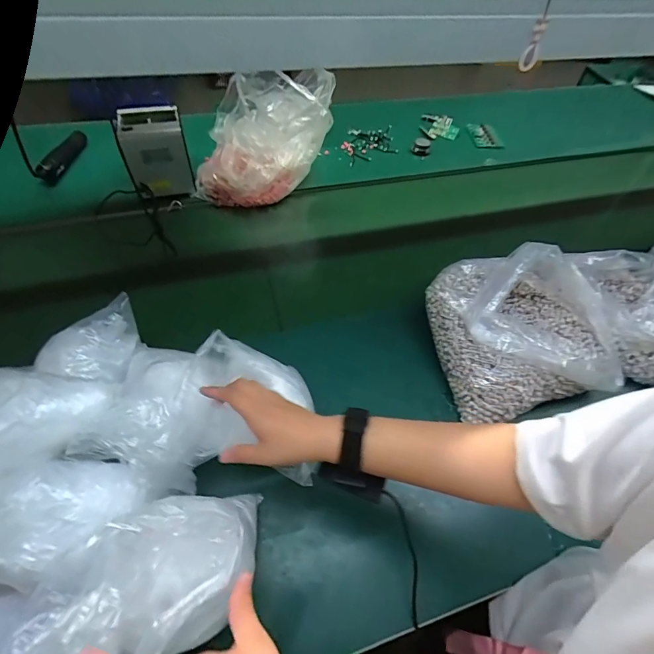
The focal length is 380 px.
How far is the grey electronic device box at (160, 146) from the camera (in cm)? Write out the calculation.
Endpoints: (143, 106), (164, 197)
Actual span ~ 20.2 cm
Span in the image = sqrt((164 - 143)**2 + (197 - 106)**2) = 93 px
Depth = focal length * actual span / span in the image = 380 * 20.2 / 93 = 82.5 cm
